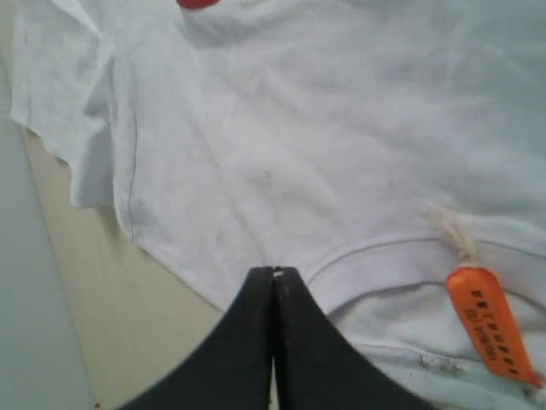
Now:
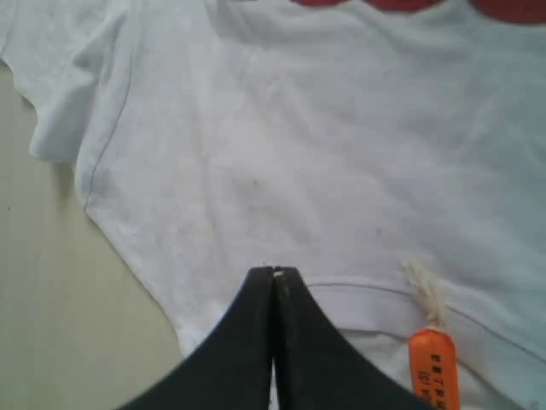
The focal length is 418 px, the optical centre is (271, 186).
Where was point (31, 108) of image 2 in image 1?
[65, 164]
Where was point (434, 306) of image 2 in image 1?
[463, 243]
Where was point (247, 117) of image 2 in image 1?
[243, 115]
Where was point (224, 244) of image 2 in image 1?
[258, 239]
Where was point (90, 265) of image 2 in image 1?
[152, 290]
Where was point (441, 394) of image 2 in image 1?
[495, 327]
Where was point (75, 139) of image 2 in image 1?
[106, 181]
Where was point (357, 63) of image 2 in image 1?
[323, 32]
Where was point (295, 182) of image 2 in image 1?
[302, 162]
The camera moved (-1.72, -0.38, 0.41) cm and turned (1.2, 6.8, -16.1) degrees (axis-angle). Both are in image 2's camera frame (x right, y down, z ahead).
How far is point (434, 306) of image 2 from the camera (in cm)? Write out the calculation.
Same point in image 1: (463, 243)
Lens distortion: small
Corrected for the turn = (463, 243) rotated by (-1.2, -6.8, 16.1) degrees = (384, 292)
Disparity in x = 384 - 434 = -50 px
Pixels from centre = 384 - 271 = 113 px
Depth = (focal length * move right - pixels from centre * move ahead) / disparity = (418 * (-1.72) - 113 * 0.41) / (-50) = (-718.96 - 46.33) / (-50) = -765.29 / (-50) = 15.3 cm
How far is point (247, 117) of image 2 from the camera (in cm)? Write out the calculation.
Same point in image 1: (243, 115)
Lens distortion: small
Corrected for the turn = (243, 115) rotated by (-1.2, -6.8, 16.1) degrees = (213, 111)
Disparity in x = 213 - 247 = -34 px
Pixels from centre = 213 - 271 = -58 px
Depth = (focal length * move right - pixels from centre * move ahead) / disparity = (418 * (-1.72) - (-58) * 0.41) / (-34) = (-718.96 - (-23.78)) / (-34) = -695.18 / (-34) = 20.4 cm
